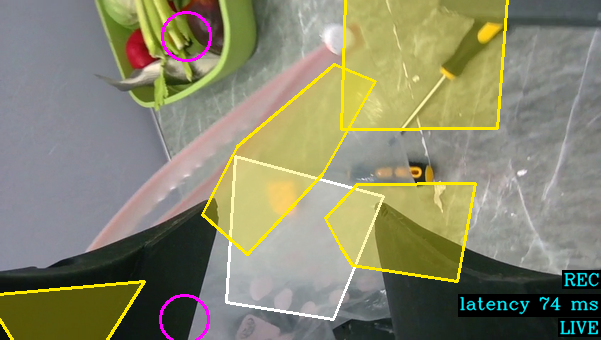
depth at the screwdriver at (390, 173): 379 millimetres.
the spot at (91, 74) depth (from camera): 608 millimetres.
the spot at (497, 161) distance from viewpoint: 311 millimetres.
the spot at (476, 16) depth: 76 millimetres.
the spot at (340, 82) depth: 384 millimetres.
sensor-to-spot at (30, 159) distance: 515 millimetres.
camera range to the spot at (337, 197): 432 millimetres.
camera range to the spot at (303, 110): 425 millimetres.
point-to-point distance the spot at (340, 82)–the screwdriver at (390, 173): 128 millimetres.
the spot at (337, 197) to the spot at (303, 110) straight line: 129 millimetres.
